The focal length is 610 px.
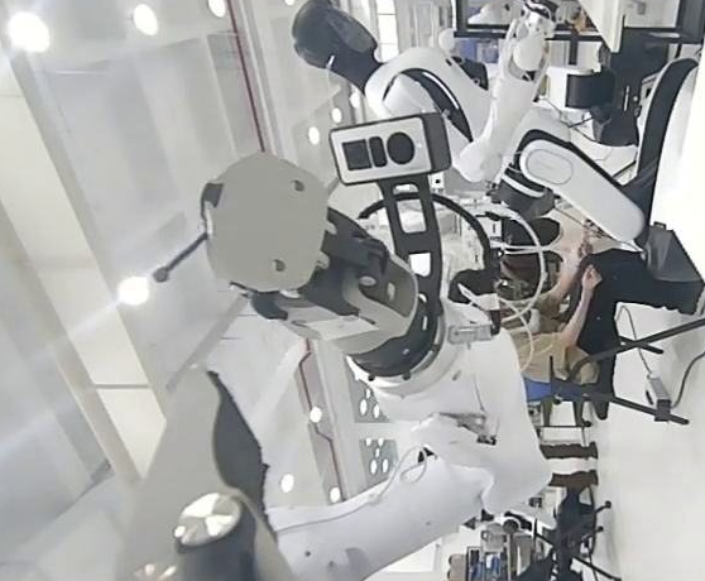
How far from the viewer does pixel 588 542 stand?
405.8cm

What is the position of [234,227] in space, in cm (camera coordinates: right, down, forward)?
(-4.0, -2.4, 25.3)

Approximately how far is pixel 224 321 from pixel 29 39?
2.265 metres

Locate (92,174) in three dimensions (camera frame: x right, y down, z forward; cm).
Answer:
(-160.3, -75.2, 462.0)

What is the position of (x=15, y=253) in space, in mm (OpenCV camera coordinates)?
(-1951, -200, 4372)

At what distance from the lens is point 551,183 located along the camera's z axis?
166.3 cm

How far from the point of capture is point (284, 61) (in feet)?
20.119

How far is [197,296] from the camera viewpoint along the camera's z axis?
543.8 cm

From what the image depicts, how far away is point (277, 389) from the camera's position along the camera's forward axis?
563.8 cm

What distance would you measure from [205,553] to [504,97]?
1.518 meters

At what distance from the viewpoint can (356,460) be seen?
608.6 centimetres

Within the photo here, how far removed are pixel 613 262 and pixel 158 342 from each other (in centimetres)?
384.5

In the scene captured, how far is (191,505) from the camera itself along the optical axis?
94 millimetres

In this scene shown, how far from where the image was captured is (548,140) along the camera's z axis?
1605 mm

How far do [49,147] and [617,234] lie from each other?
11.581 feet

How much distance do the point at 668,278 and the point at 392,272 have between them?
1.812 meters

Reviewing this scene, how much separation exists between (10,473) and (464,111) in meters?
4.075

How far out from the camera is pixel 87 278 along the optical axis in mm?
4435
